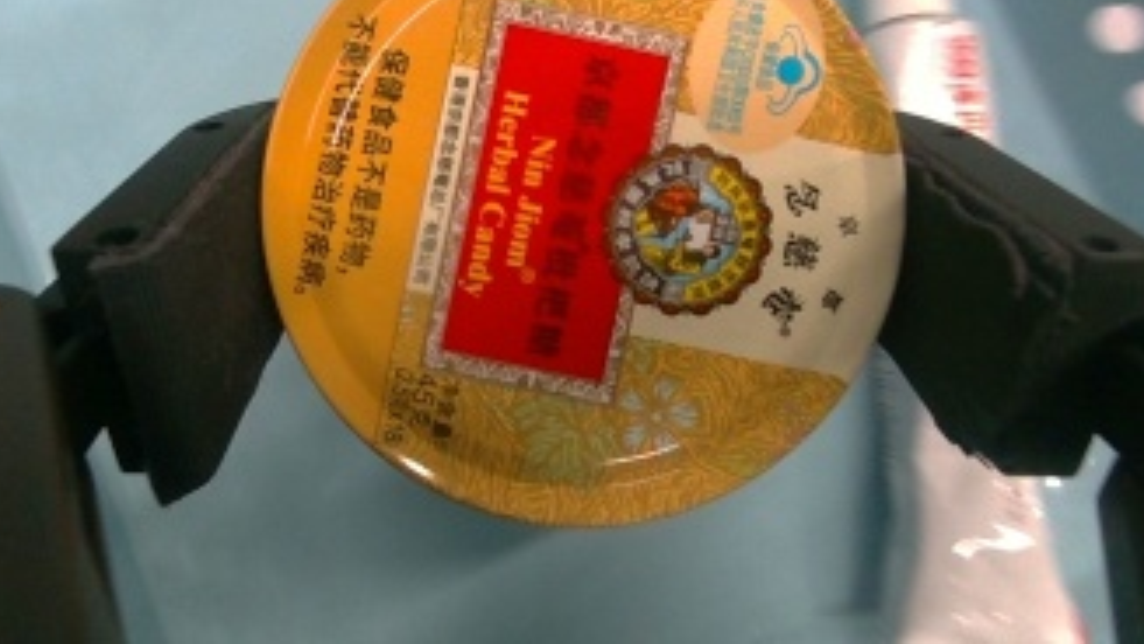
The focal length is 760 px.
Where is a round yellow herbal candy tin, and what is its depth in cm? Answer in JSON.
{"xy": [585, 169], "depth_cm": 7.4}
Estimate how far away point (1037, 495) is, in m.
0.121
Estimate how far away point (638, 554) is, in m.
0.135
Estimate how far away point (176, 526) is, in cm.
12.8
